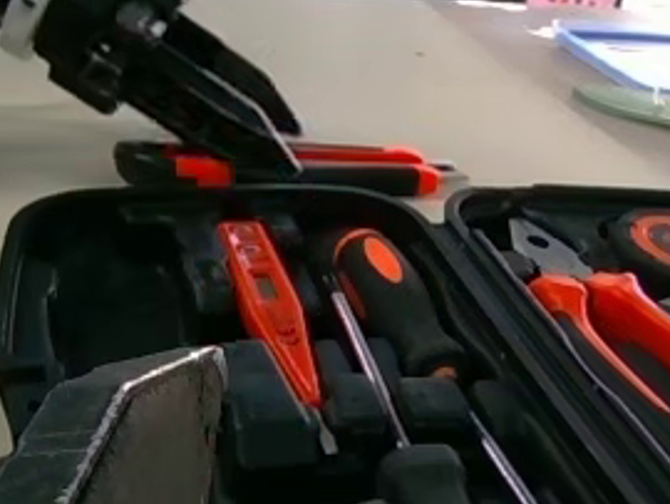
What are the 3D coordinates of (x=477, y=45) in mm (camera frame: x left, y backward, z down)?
(-107, -740, -153)

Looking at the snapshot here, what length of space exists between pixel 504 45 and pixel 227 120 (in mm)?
399

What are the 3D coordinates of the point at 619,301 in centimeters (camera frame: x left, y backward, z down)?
(-9.5, -31.9, 1.6)

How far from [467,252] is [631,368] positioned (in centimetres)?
7.1

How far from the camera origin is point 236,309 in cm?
30.7

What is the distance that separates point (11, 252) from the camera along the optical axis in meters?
0.300

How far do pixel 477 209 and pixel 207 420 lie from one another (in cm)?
27.8

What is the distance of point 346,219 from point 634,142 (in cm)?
29.2

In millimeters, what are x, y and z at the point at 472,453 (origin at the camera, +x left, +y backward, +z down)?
(-37, -255, 53)

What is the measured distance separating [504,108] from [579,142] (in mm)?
60

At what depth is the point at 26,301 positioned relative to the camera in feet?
0.948

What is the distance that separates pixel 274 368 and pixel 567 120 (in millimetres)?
384

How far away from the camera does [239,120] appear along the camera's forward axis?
0.411 metres

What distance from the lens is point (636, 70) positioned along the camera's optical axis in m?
0.698

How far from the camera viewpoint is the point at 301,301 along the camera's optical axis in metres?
0.315

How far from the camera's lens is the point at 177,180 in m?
0.396

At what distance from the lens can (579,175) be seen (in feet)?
1.718

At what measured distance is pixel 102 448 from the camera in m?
0.072
